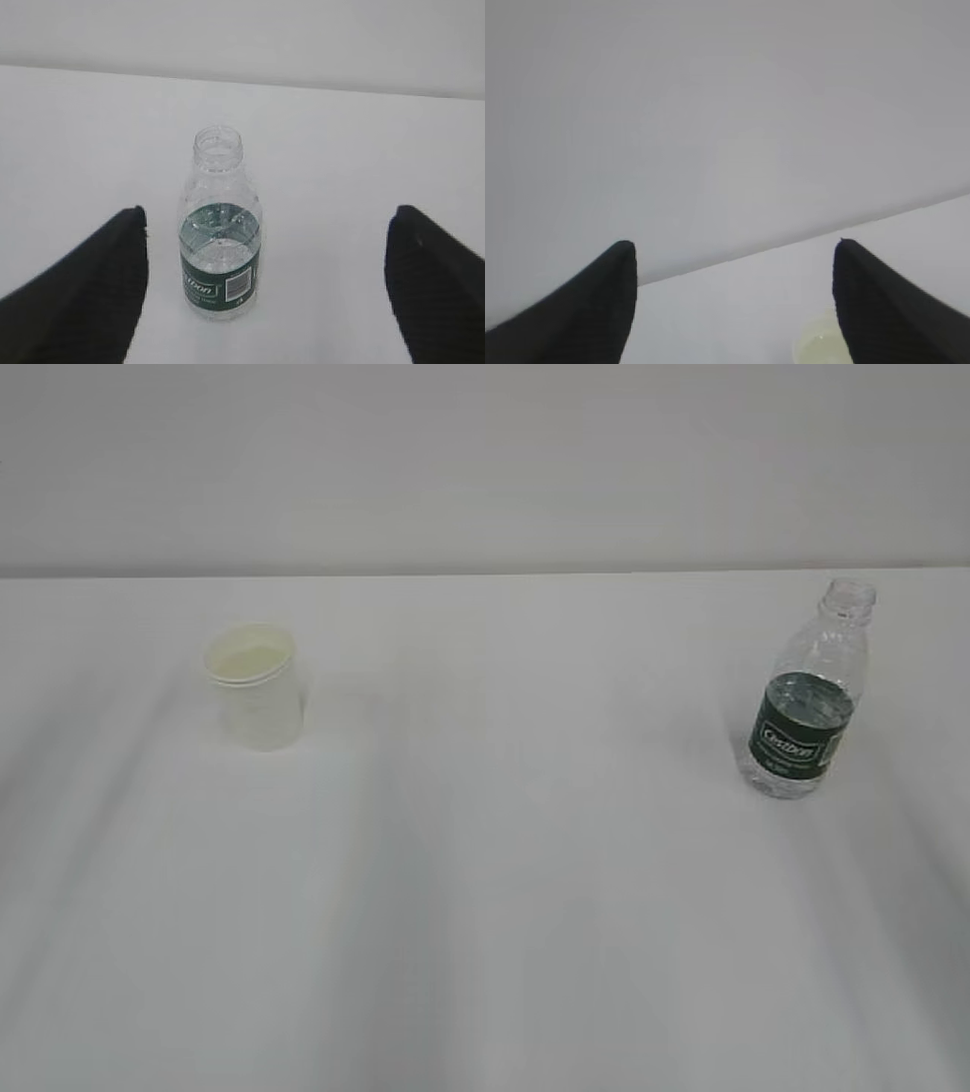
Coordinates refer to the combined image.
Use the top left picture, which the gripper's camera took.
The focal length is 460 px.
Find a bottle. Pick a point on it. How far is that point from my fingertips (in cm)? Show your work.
Where the fingertips would meet: pixel (264, 222), depth ≈ 12.1 cm
Bottle: pixel (220, 236), depth ≈ 29.9 cm
Forward = object depth − fingertip depth = 29.9 − 12.1 = 17.8 cm
Right of the fingertips ≈ -3.0 cm
Down from the fingertips ≈ 4.6 cm
Distance = √(forward² + right² + down²) = √(17.8² + (-3.0)² + 4.6²) = 18.6 cm
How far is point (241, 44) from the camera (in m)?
0.592
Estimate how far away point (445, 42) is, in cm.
57.5
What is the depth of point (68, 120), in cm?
53.6
